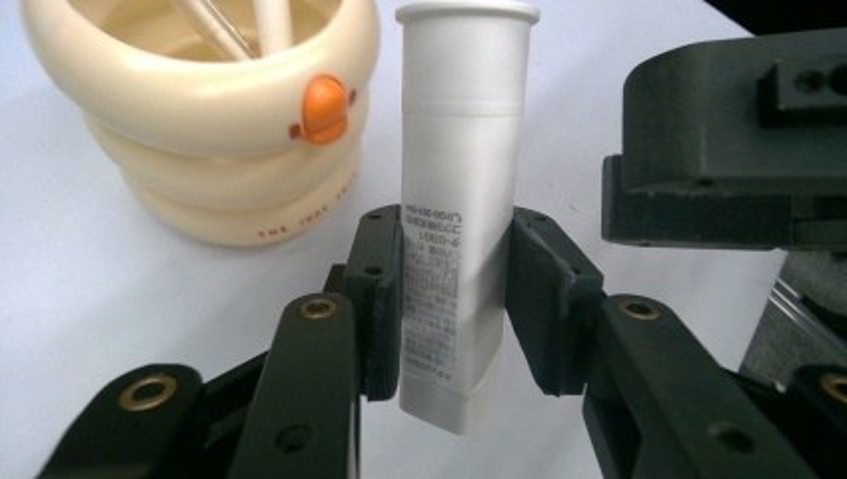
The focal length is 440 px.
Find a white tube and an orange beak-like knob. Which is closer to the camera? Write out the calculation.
White tube: at (466, 36), depth: about 8.4 cm
Orange beak-like knob: at (324, 96), depth: about 12.5 cm
Compare the depths: 8.4 < 12.5
Closer to the camera: white tube
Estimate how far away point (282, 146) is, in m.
0.132
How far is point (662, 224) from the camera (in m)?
0.107
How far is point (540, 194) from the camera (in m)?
0.247
